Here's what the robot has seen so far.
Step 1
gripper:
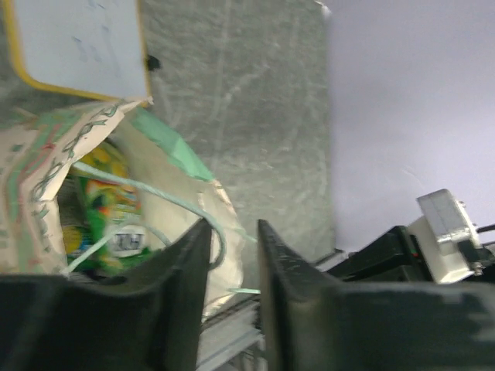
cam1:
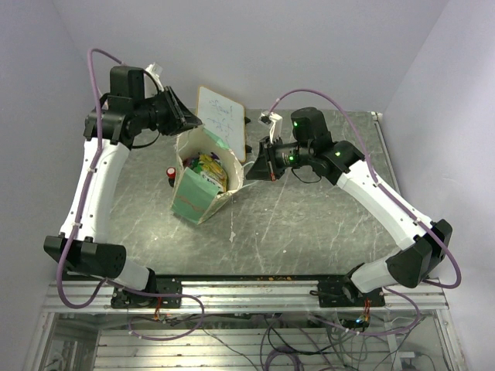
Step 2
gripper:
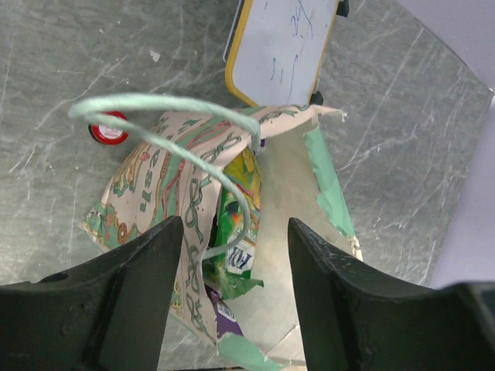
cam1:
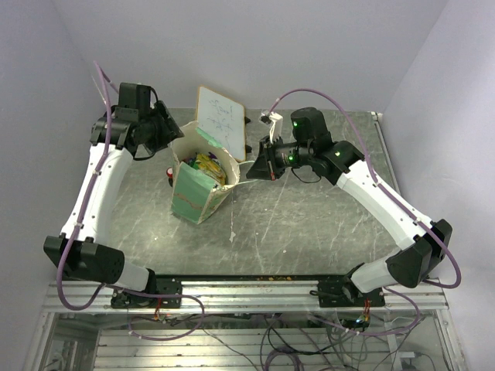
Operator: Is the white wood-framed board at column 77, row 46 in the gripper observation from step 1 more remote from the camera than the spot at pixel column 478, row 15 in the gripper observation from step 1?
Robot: nope
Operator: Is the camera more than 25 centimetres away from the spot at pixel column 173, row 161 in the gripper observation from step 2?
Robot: nope
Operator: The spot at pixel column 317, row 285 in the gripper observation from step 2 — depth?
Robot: Maybe 9 centimetres.
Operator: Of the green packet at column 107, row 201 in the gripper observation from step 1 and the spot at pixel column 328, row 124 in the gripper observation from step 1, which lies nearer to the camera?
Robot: The green packet at column 107, row 201 in the gripper observation from step 1 is nearer.
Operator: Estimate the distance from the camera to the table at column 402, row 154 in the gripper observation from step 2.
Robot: Approximately 63 centimetres.
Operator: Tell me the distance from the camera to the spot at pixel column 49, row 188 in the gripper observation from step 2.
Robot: Somewhere near 35 centimetres.
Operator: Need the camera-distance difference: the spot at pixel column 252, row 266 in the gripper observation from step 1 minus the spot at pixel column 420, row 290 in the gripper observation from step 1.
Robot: My estimate is 64 centimetres.
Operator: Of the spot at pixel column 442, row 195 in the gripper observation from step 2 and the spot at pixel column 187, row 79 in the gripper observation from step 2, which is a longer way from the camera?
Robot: The spot at pixel column 442, row 195 in the gripper observation from step 2, by depth.
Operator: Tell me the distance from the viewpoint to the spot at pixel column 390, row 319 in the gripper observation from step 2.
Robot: 5 centimetres from the camera.
